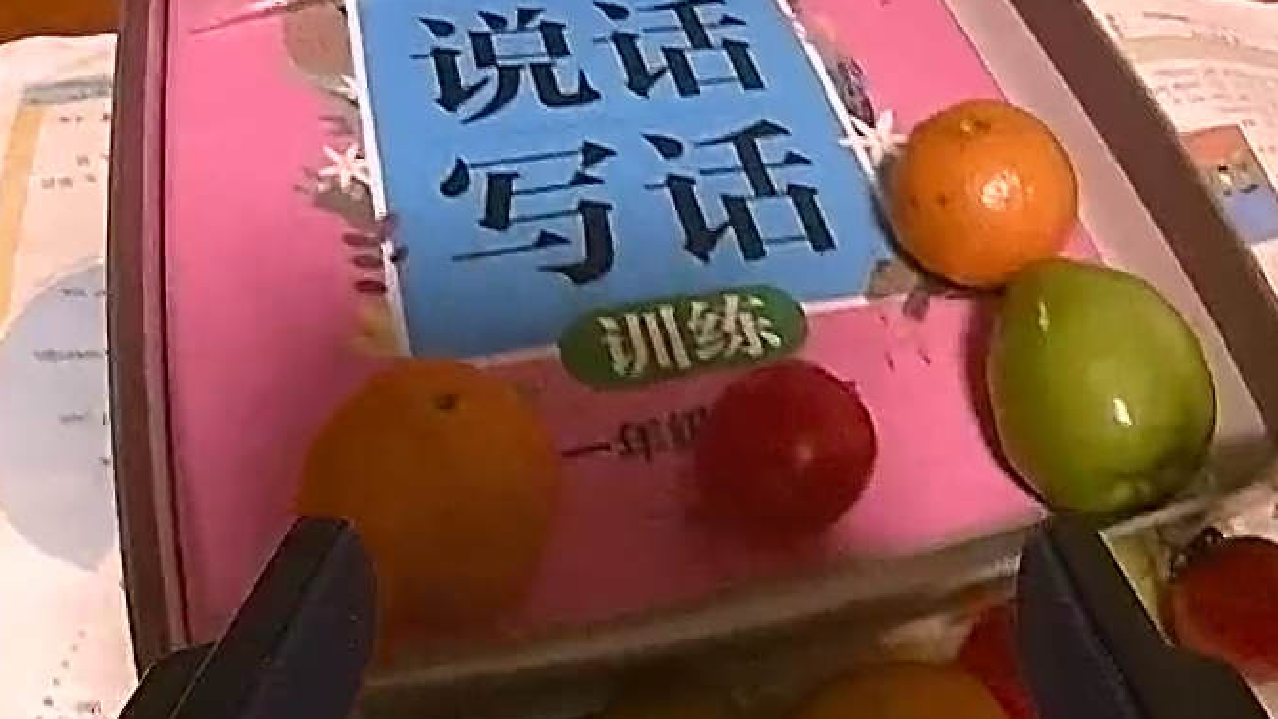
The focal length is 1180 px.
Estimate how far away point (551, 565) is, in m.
0.203
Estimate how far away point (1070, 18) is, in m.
0.292
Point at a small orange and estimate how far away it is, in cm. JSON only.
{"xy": [986, 190], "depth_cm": 23.7}
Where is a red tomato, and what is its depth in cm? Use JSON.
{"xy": [785, 448], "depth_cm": 19.7}
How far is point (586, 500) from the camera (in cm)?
21.2
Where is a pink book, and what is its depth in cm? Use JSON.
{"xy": [274, 301], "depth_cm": 22.8}
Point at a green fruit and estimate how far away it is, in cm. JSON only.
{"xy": [1101, 391], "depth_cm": 20.6}
